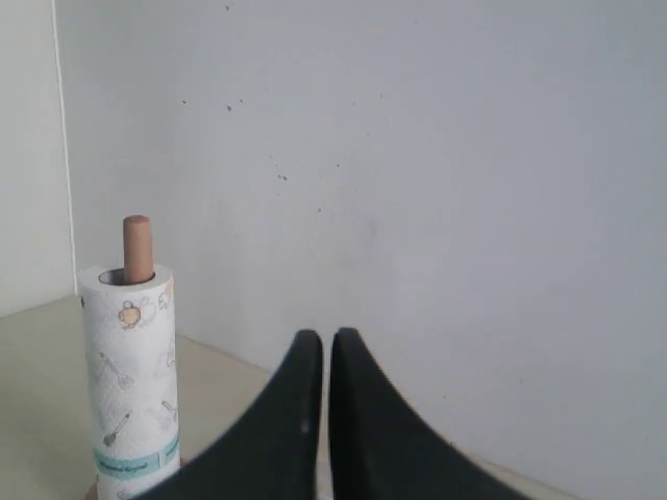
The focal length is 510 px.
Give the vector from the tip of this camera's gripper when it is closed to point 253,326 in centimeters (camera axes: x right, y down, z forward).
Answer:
(-13.1, 13.5, 74.9)

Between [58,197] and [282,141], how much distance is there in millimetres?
557

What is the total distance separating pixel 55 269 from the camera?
1.062 metres

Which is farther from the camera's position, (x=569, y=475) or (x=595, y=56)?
(x=569, y=475)

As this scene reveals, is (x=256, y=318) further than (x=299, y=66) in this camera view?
Yes

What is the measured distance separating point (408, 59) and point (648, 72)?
9.87 inches

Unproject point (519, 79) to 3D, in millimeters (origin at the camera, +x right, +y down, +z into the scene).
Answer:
(202, -160, 556)

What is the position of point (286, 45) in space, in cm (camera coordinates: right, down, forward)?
(-6.3, -25.1, 70.8)

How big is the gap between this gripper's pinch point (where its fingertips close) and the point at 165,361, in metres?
0.421

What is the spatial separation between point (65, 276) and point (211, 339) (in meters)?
0.382

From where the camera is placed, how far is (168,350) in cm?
50.1

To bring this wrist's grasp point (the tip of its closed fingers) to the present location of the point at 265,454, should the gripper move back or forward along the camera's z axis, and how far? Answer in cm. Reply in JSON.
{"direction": "back", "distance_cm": 5.2}

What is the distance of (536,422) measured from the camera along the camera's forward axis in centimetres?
63.2

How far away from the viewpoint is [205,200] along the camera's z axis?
2.846 ft

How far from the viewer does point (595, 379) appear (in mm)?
583

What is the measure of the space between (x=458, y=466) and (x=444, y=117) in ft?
1.896

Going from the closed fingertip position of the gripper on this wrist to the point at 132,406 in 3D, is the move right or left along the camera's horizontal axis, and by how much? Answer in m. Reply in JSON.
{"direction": "left", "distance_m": 0.186}

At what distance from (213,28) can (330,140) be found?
26.0 centimetres

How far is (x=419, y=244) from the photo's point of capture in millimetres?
664

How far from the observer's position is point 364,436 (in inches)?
2.94

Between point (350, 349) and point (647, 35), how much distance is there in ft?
1.710

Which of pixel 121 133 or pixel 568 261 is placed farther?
pixel 121 133

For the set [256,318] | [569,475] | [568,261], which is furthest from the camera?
[256,318]

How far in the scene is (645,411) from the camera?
1.835 ft

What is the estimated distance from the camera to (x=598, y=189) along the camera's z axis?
53.7cm

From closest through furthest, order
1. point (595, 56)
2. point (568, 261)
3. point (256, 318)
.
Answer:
point (595, 56) → point (568, 261) → point (256, 318)

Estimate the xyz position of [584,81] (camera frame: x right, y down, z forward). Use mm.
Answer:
(254, -148, 523)
